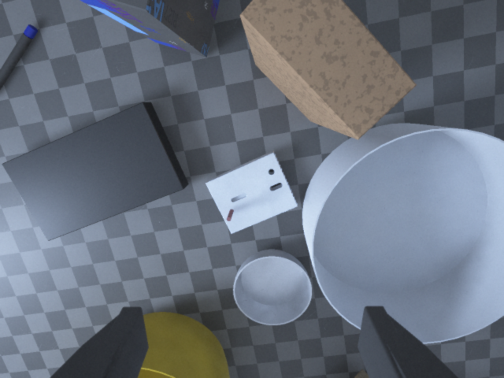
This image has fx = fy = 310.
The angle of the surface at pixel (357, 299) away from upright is 0 deg.
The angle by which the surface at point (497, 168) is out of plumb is 0 deg.
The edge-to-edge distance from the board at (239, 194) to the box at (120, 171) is 0.024 meters.
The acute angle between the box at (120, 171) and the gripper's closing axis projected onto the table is 21 deg.
